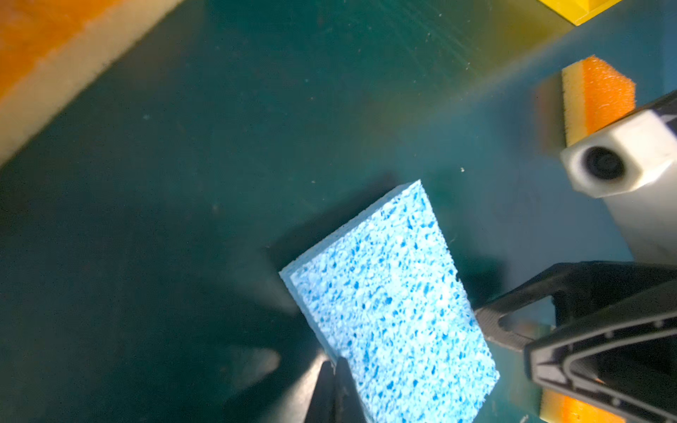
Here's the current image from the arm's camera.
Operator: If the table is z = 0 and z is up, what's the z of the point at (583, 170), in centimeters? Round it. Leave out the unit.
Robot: 4
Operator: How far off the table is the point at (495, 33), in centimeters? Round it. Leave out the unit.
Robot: 0
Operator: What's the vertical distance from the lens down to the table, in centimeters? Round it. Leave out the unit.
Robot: 10
